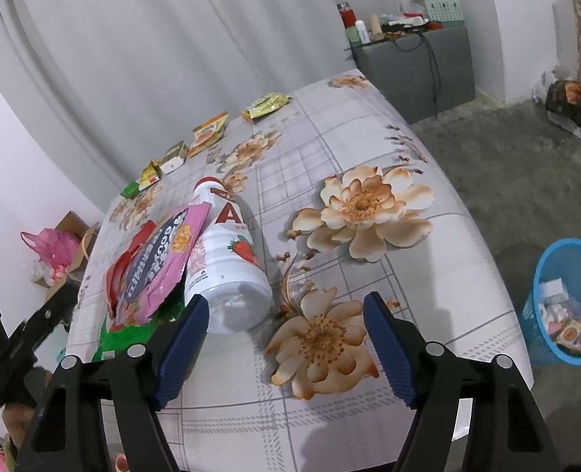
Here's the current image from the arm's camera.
### How far do you reckon point (81, 227) is from point (357, 198)? Give it in m.
1.413 m.

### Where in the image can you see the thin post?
I don't see the thin post anywhere in the frame.

### Given 0.5 m, is point (373, 205) nearer the camera than that?
Yes.

